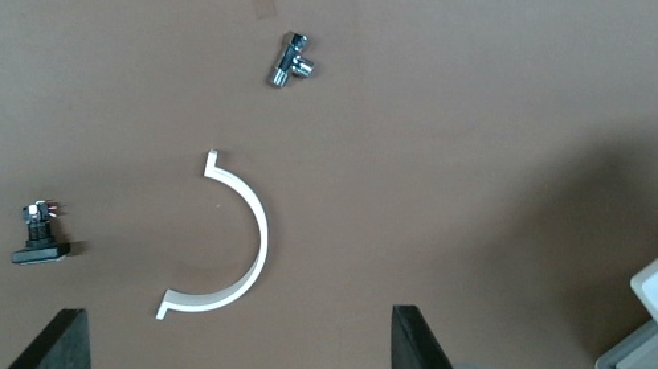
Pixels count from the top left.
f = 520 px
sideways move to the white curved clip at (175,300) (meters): left: 0.101
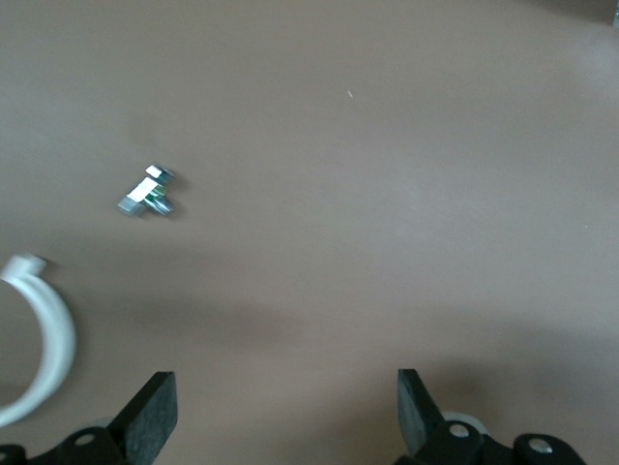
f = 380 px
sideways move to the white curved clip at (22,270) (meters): left: 0.270
